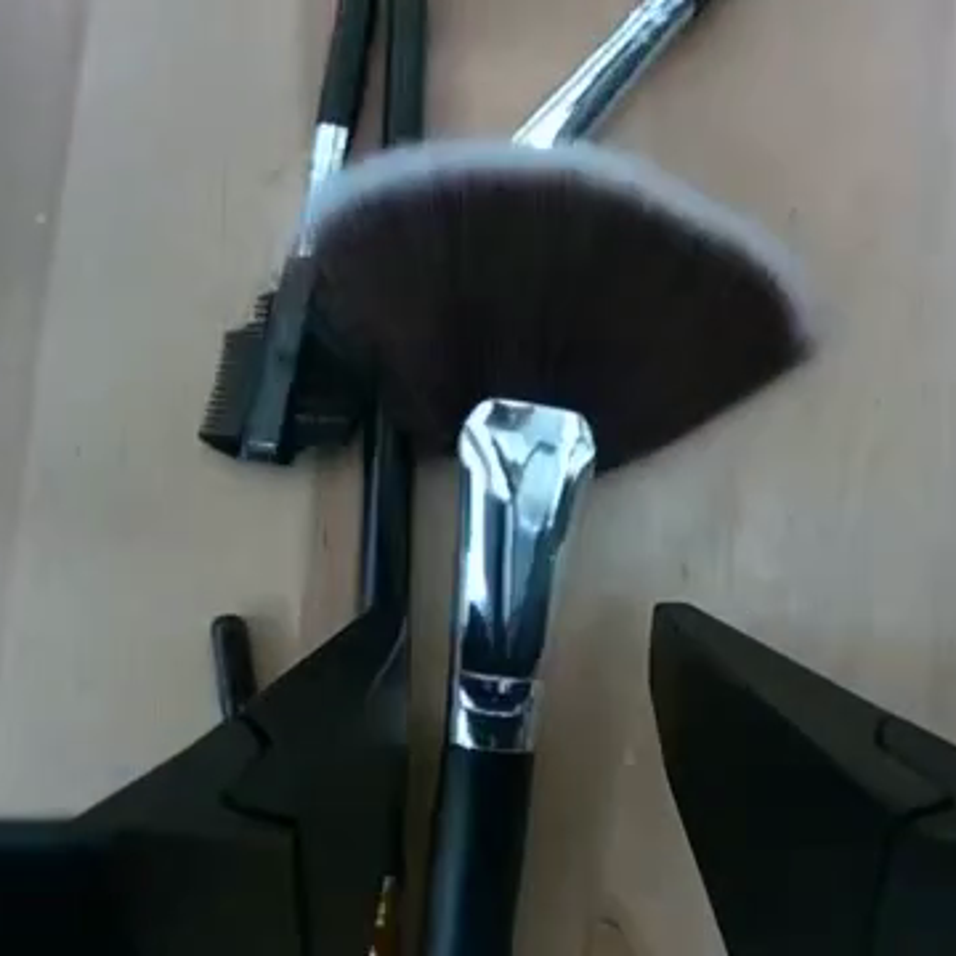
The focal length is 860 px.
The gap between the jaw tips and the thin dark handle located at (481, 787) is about 0.02 m.
